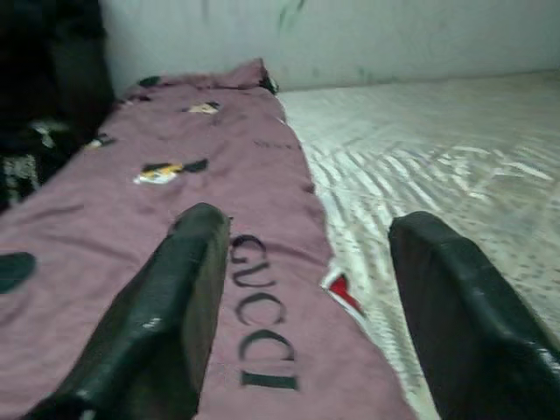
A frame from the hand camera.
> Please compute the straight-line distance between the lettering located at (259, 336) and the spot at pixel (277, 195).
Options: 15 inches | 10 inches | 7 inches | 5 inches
10 inches
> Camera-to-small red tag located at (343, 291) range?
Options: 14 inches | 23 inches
14 inches
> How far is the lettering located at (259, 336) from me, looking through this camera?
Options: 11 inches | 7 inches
11 inches
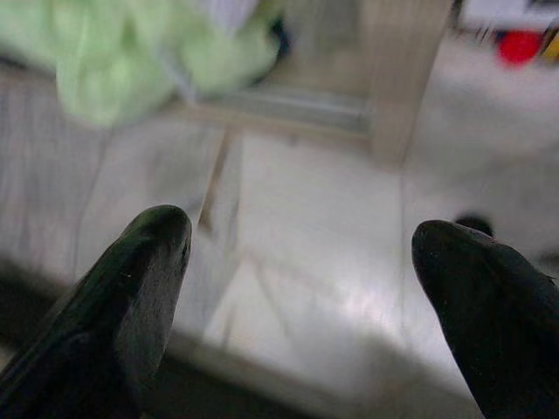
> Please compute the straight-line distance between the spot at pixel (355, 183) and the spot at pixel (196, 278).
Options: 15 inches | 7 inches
15 inches
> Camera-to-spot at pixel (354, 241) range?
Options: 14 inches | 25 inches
25 inches
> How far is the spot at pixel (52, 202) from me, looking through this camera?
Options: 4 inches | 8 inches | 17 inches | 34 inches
34 inches
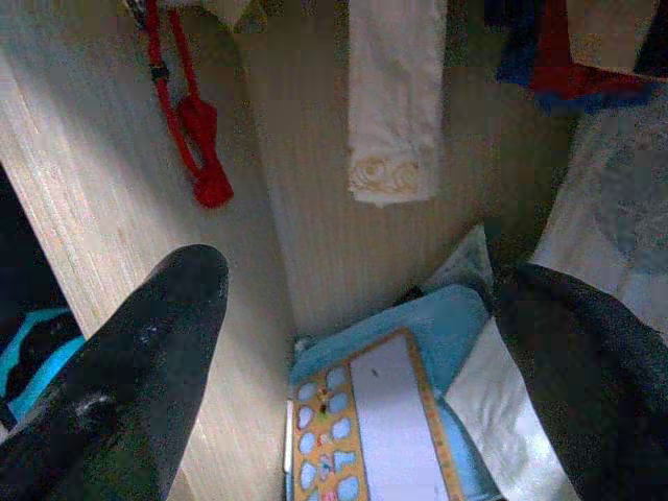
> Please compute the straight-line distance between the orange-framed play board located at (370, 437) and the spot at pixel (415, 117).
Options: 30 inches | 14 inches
14 inches
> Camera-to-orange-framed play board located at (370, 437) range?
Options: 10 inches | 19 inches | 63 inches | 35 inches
19 inches
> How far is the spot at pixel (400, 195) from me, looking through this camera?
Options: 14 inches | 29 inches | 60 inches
14 inches
